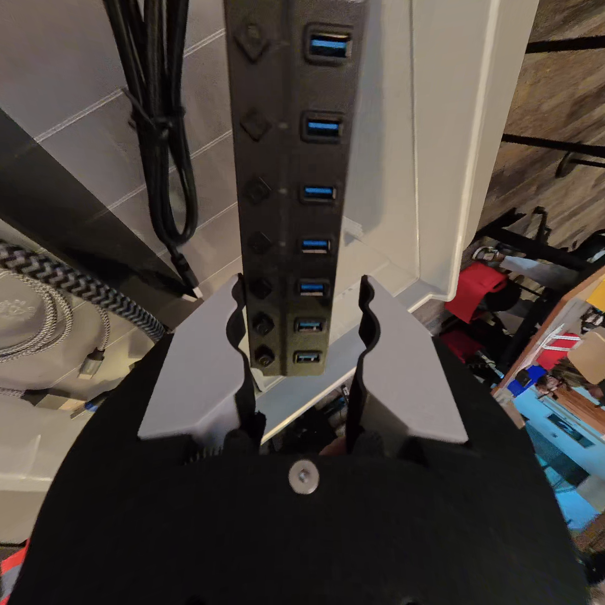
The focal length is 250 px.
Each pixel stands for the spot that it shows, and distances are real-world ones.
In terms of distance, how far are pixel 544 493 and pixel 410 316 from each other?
0.196 feet

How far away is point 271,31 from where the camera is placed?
79 mm

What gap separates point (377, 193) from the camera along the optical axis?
0.635 ft

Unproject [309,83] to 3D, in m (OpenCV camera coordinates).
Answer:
(0.002, -0.073, 0.085)

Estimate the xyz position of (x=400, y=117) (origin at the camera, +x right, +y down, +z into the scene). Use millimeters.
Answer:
(60, -112, 154)

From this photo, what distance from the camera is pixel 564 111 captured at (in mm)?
1567

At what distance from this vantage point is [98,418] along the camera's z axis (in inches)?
2.48

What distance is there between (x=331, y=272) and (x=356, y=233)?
0.12 metres

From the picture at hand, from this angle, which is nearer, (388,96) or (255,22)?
(255,22)

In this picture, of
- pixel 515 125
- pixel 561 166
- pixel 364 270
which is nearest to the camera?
pixel 364 270

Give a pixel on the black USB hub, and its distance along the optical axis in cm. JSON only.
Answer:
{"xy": [288, 183], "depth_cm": 10.0}

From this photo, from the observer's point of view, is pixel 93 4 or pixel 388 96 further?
pixel 388 96

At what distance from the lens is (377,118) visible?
0.17 meters

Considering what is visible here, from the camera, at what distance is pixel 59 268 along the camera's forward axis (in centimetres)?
6.4

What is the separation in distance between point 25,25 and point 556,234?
3899mm

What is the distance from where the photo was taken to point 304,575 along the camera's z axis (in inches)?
1.52

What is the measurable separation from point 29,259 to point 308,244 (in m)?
0.09

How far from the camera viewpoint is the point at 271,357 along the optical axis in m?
0.14
